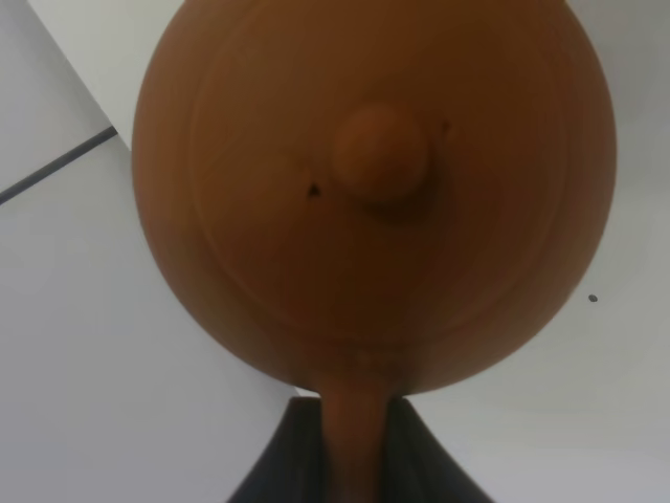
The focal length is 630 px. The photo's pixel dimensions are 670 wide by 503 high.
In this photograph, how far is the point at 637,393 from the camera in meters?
0.23

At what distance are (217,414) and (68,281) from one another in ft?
0.31

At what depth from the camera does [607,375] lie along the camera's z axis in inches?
9.05

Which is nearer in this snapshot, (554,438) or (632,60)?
(632,60)

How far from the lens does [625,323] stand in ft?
0.70

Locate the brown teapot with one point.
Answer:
(377, 189)

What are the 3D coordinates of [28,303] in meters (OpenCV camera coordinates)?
(-0.141, 0.025, 0.297)

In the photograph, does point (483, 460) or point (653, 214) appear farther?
point (483, 460)

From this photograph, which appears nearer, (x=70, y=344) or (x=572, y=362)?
(x=572, y=362)

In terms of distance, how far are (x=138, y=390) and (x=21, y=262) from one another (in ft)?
0.26

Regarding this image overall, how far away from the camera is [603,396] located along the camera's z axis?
0.773 feet

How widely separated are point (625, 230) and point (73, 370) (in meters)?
0.25

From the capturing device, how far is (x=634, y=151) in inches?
7.01

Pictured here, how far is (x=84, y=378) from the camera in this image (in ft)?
1.01

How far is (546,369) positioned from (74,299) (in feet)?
0.68

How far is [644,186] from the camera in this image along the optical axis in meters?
0.18

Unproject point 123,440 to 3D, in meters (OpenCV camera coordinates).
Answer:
(-0.104, 0.094, 0.317)

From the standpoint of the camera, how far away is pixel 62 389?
1.020ft
